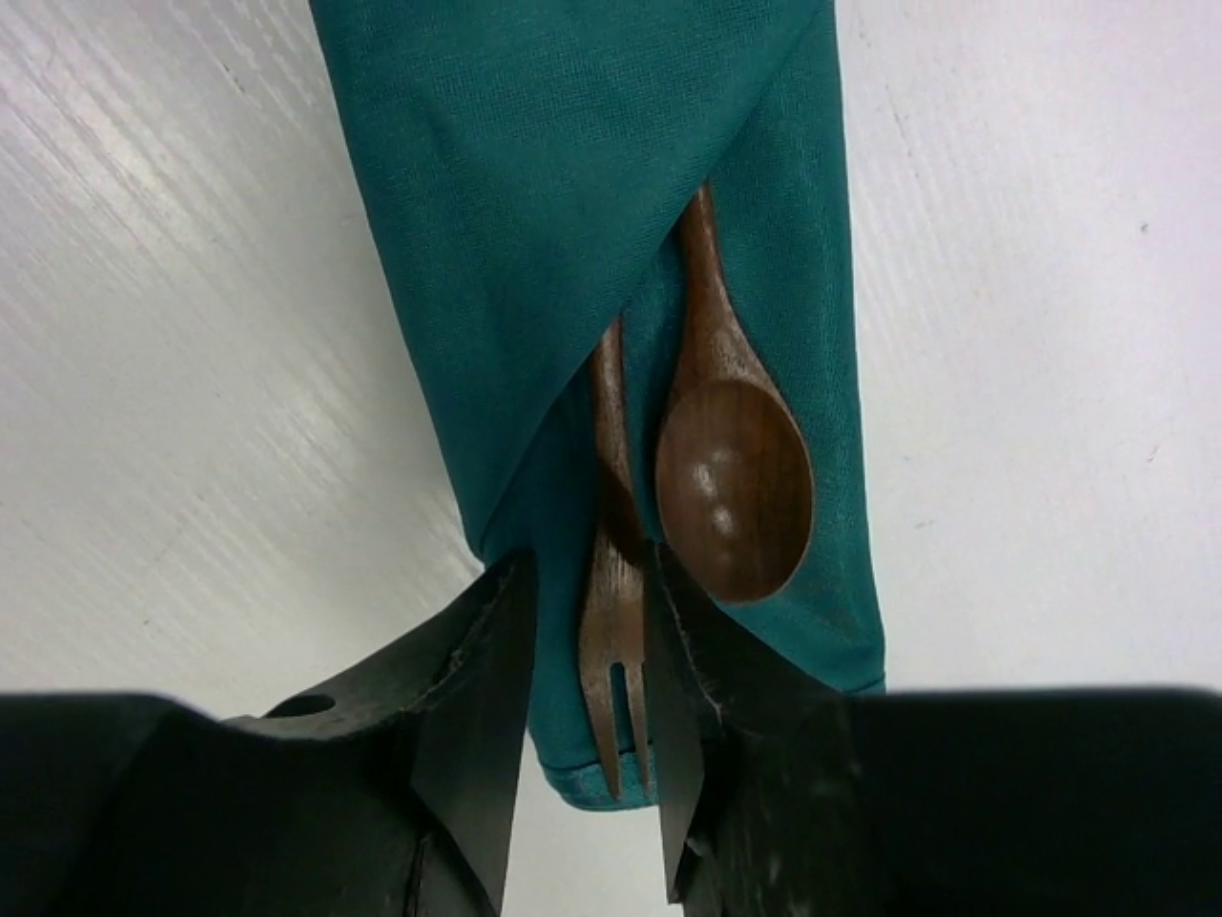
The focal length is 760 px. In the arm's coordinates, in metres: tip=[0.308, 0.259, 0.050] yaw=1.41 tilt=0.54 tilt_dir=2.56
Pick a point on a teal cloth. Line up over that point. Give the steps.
Teal cloth: pixel (537, 138)
Where the gripper would land: (584, 551)
Gap right in the picture ≈ -0.006 m
Gap up in the picture ≈ 0.077 m
Picture right, in the arm's axes = (cos(yaw), sin(yaw)) = (cos(1.41), sin(1.41)) = (0.160, 0.987)
Picture up, in the arm's axes = (-sin(yaw), cos(yaw)) = (-0.987, 0.160)
Move = gap right × picture right + gap up × picture up = -0.006 × (0.160, 0.987) + 0.077 × (-0.987, 0.160) = (-0.077, 0.006) m
Target = tip + move = (0.308, 0.259) + (-0.077, 0.006) = (0.231, 0.265) m
Distance to move = √((-0.077)² + 0.006²) = 0.077 m
Lined up before the move (within 0.02 m)? 0.077 ≥ 0.02, so no
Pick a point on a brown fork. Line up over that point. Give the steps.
Brown fork: pixel (613, 616)
Where the gripper would land: (584, 551)
Gap right in the picture ≈ 0.006 m
Gap up in the picture ≈ -0.015 m
Picture right, in the arm's axes = (cos(yaw), sin(yaw)) = (cos(1.41), sin(1.41)) = (0.160, 0.987)
Picture up, in the arm's axes = (-sin(yaw), cos(yaw)) = (-0.987, 0.160)
Move = gap right × picture right + gap up × picture up = 0.006 × (0.160, 0.987) + (-0.015) × (-0.987, 0.160) = (0.016, 0.004) m
Target = tip + move = (0.308, 0.259) + (0.016, 0.004) = (0.324, 0.263) m
Distance to move = √(0.016² + 0.004²) = 0.016 m
Lined up before the move (within 0.02 m)? 0.016 < 0.02, so yes
